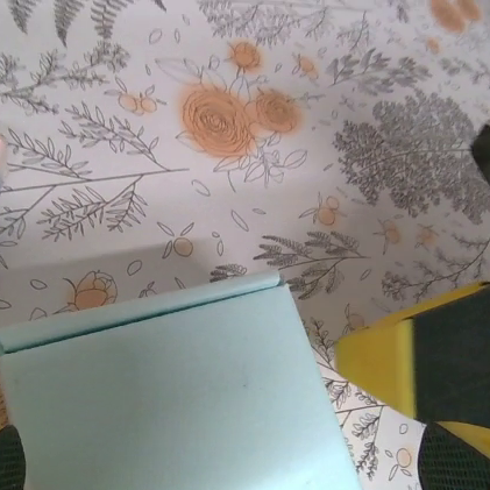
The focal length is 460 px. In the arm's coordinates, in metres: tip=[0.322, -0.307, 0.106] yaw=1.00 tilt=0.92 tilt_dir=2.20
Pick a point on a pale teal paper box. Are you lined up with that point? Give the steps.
Pale teal paper box: pixel (174, 416)
Spot straight below the gripper: (155, 452)
Gap right in the picture ≈ 0.005 m
Gap up in the picture ≈ 0.010 m
Picture right, in the arm's axes = (cos(yaw), sin(yaw)) = (cos(1.00), sin(1.00)) = (0.540, 0.841)
Picture up, in the arm's axes = (-sin(yaw), cos(yaw)) = (-0.841, 0.540)
Move = gap right · picture right + gap up · picture up = 0.005 · (0.540, 0.841) + 0.010 · (-0.841, 0.540) = (-0.006, 0.010) m
Goal = tip + move = (0.322, -0.307) + (-0.006, 0.010) = (0.316, -0.297) m
Distance to move = √((-0.006)² + 0.010²) = 0.012 m
Lined up (within 0.02 m)? 0.012 < 0.02, so yes
